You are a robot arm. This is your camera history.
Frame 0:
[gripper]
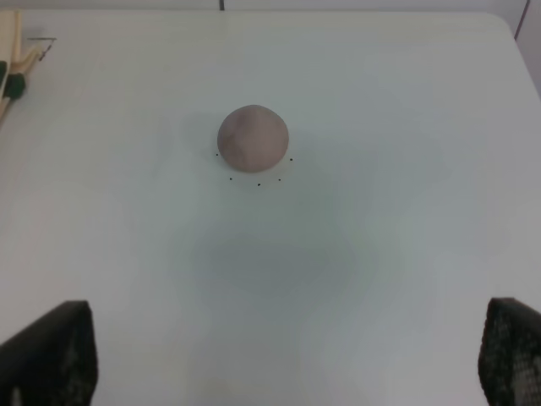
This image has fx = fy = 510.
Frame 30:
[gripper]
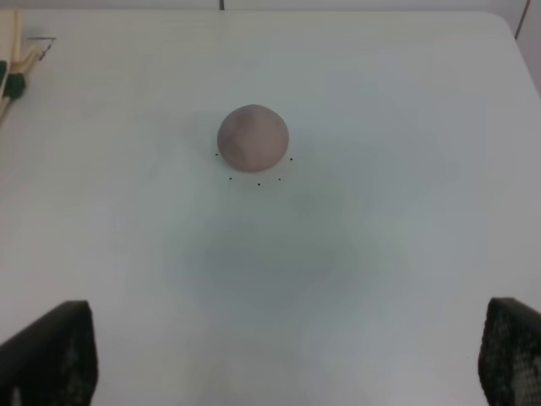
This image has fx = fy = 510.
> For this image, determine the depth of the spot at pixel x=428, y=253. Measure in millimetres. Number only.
436
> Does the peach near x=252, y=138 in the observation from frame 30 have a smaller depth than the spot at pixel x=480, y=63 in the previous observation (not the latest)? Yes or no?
Yes.
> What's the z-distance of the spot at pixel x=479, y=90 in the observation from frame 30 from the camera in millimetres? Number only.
576
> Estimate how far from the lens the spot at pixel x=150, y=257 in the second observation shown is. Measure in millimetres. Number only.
442
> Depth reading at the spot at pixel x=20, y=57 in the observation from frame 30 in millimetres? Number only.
600
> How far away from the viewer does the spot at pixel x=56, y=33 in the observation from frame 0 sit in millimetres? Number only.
687
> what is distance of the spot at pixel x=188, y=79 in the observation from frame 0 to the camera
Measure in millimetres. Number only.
612
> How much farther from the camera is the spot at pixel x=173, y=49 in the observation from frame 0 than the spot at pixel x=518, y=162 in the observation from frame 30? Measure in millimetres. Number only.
154
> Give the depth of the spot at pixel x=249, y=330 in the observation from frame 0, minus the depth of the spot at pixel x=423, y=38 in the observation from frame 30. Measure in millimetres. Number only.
-254
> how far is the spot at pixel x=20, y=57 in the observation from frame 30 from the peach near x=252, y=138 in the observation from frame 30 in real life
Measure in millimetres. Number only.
320
